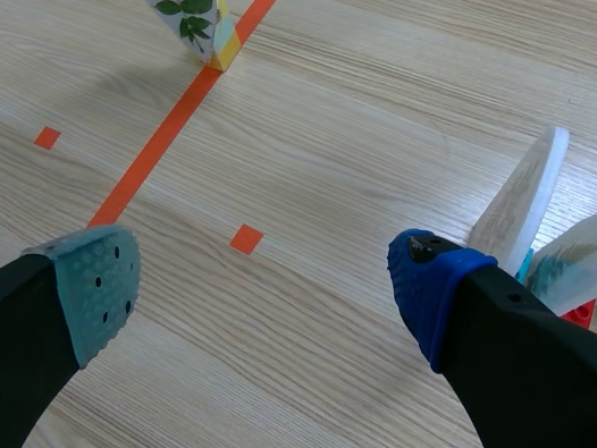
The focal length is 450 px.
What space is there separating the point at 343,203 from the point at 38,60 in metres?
0.347

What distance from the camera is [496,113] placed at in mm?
355

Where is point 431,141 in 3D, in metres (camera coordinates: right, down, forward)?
(0.106, -0.066, 0.354)

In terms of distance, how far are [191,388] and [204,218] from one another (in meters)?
0.128

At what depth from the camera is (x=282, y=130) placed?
1.234ft

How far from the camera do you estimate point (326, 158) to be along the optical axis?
0.361 metres

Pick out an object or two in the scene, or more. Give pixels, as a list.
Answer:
- red brick (579, 314)

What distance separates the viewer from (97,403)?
311 mm

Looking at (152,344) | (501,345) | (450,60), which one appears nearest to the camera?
(501,345)

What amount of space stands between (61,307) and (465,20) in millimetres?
410

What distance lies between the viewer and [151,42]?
0.436 metres

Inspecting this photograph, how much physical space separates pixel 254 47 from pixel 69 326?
0.365m

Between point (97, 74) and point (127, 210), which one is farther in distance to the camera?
point (97, 74)

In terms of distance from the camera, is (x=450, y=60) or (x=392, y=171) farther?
(x=450, y=60)

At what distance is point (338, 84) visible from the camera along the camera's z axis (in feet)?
1.268

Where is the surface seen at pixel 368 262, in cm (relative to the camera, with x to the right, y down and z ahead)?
(5.1, 2.8, 32.3)

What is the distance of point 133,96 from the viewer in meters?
0.412

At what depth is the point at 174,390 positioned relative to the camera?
1.006 ft
